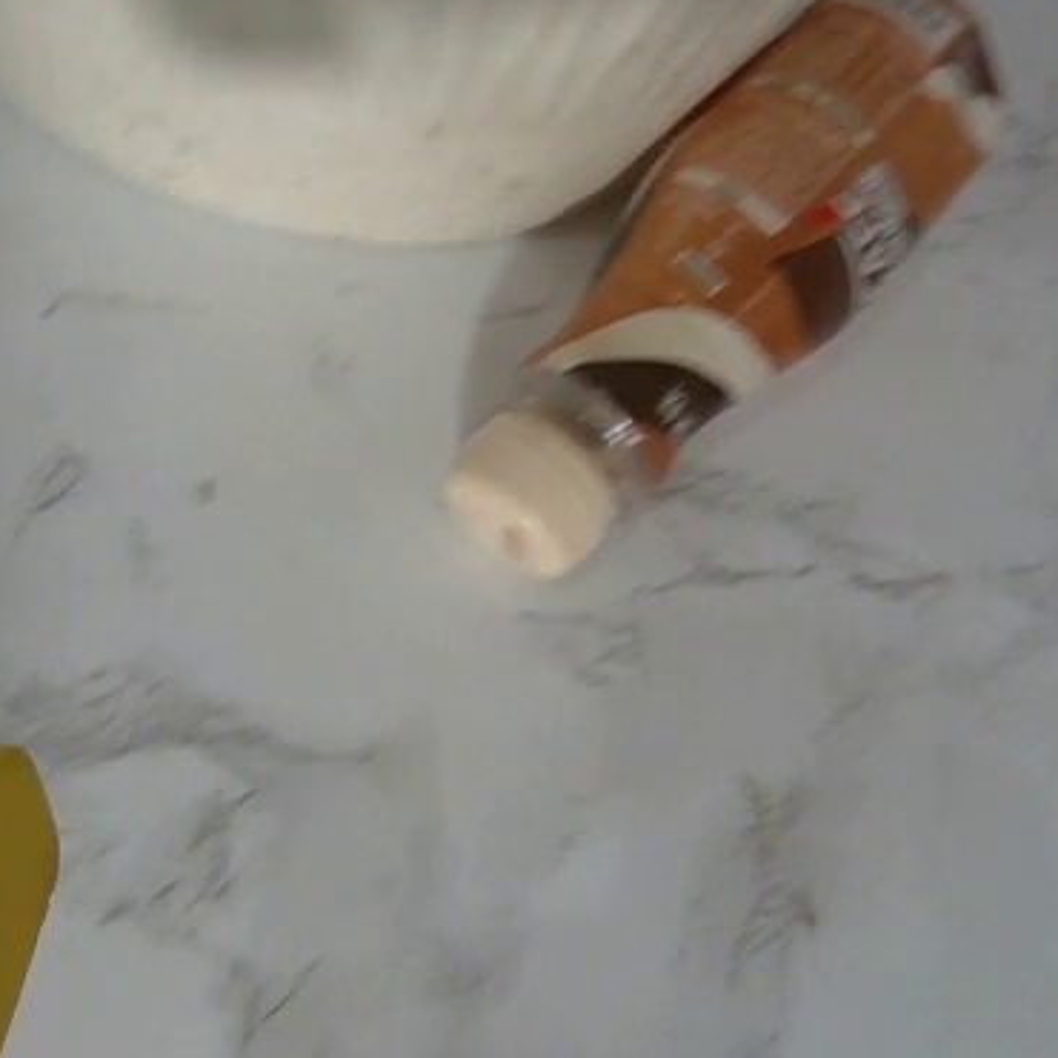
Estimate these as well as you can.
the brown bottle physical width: 0.051 m
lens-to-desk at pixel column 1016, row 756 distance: 0.267 m
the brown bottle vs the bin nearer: the bin
